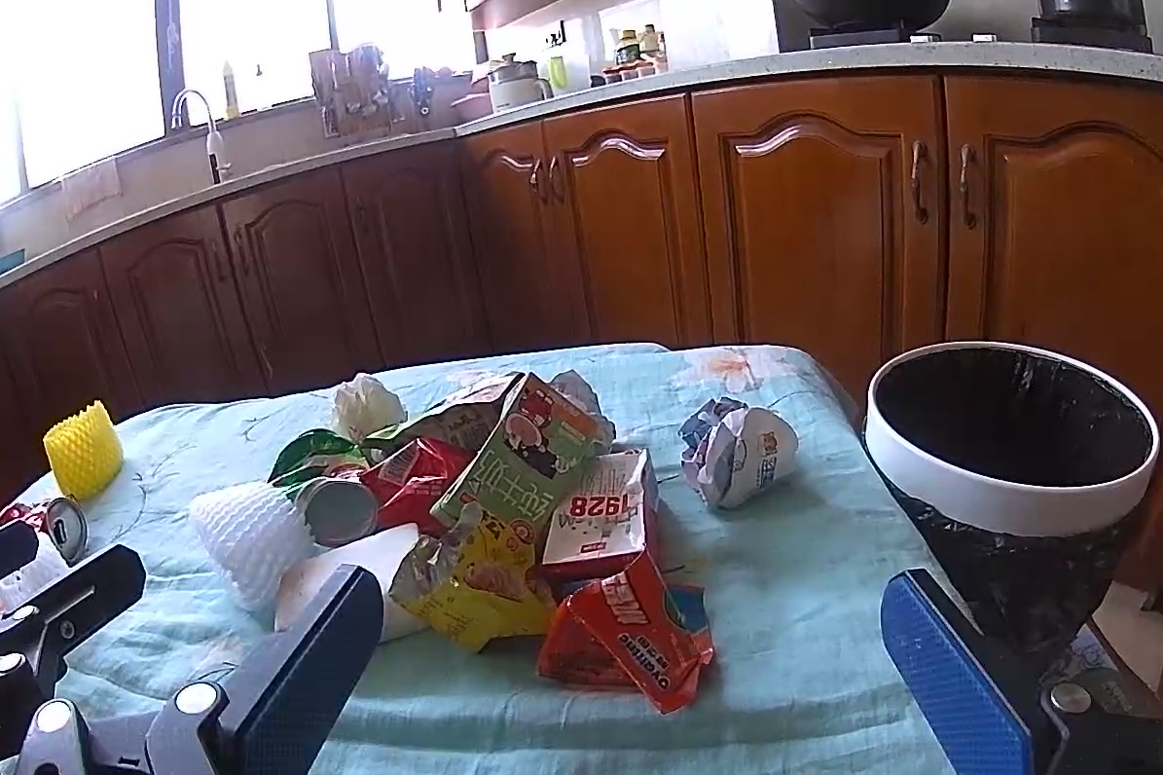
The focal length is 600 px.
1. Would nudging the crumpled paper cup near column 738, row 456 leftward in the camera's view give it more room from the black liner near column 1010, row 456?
yes
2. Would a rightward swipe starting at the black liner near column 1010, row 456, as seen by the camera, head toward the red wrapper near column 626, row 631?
no
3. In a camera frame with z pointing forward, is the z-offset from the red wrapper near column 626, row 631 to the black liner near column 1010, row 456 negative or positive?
positive
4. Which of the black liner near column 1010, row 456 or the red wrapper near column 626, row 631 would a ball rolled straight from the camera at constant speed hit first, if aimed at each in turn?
the red wrapper
